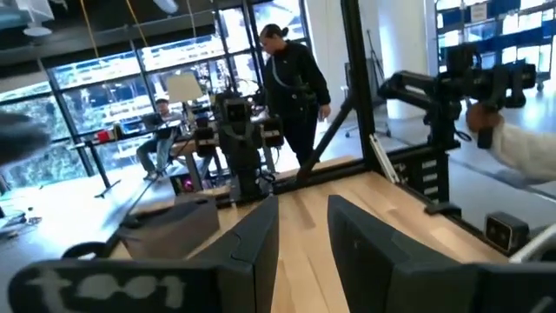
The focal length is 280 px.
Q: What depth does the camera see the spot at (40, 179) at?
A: 4.636 metres.
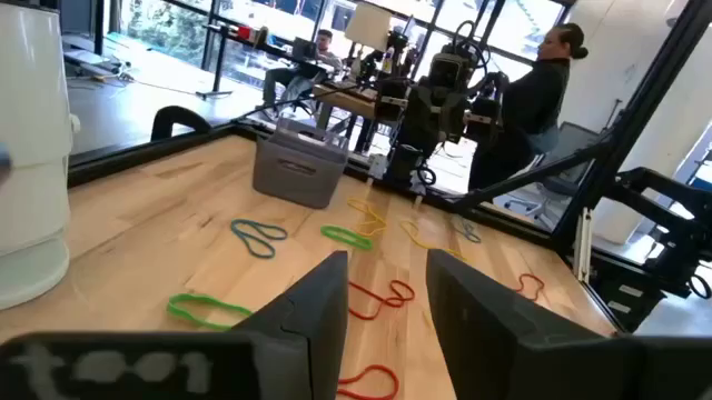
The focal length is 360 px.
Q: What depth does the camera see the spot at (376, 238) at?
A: 0.540 metres.
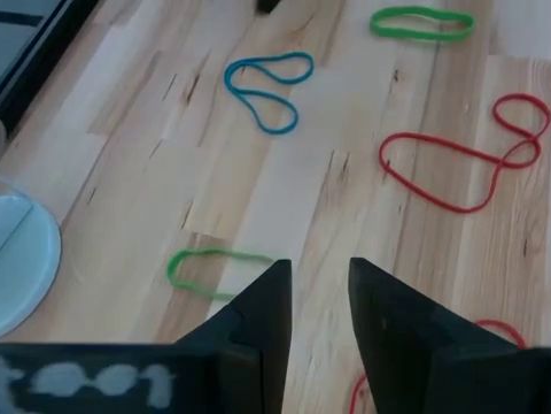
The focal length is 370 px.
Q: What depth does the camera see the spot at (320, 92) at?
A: 0.274 metres.
